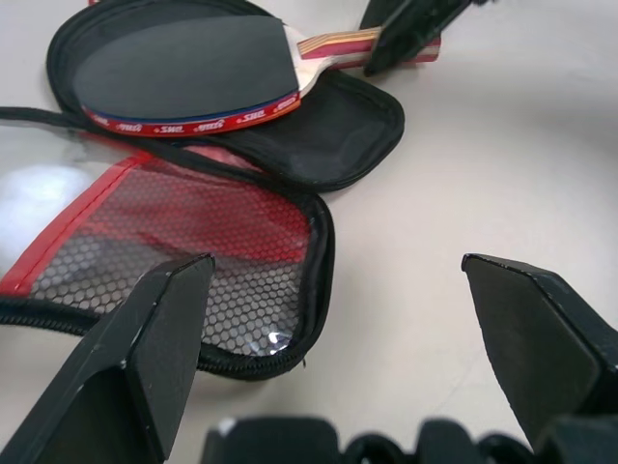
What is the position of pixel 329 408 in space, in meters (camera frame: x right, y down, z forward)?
(0.008, 0.067, 0.146)

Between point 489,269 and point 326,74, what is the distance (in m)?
0.208

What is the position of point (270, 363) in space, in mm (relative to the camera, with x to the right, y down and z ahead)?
(-13, 45, 132)

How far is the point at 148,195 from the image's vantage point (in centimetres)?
18.4

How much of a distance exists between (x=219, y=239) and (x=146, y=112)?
0.098 metres

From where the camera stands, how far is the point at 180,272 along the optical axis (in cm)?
8.0

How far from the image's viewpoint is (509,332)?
8.2 cm

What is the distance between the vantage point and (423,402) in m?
0.147

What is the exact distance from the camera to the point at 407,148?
9.44 inches

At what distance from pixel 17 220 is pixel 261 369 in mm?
125

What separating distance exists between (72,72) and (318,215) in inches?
7.93

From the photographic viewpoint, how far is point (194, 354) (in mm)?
87

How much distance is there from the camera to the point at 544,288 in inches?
2.84

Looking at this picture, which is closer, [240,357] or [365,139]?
[240,357]

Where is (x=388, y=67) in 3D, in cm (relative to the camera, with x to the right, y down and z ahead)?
(5.3, -11.1, 25.4)

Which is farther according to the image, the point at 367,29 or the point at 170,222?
the point at 367,29

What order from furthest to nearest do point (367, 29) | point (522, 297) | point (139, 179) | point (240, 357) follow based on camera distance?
1. point (367, 29)
2. point (139, 179)
3. point (240, 357)
4. point (522, 297)

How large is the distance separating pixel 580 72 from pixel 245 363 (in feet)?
1.087

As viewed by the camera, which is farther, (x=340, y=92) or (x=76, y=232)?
(x=340, y=92)

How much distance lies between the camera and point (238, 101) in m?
0.225

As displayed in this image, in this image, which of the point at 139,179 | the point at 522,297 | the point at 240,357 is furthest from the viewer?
the point at 139,179

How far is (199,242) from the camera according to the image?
17.3 centimetres

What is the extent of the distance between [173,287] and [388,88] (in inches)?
9.78
